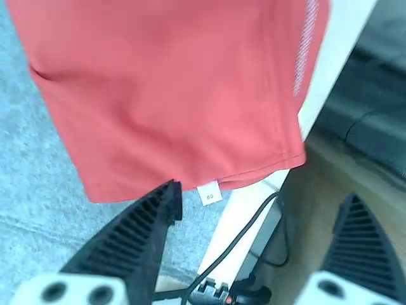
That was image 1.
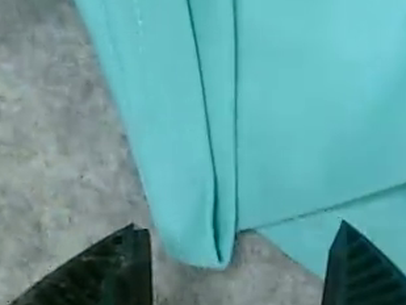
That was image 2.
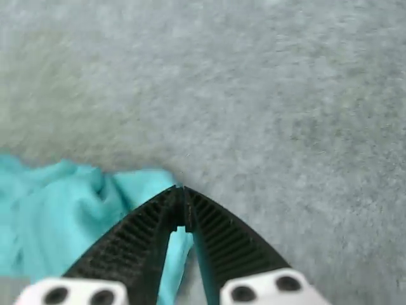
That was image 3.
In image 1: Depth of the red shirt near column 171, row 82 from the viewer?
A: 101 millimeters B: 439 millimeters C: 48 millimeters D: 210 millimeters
D: 210 millimeters
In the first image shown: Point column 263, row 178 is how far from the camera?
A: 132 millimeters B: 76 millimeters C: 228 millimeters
C: 228 millimeters
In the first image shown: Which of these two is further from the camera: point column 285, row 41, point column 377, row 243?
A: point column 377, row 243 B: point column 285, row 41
B: point column 285, row 41
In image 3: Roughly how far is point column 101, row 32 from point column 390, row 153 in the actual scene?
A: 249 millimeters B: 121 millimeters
A: 249 millimeters
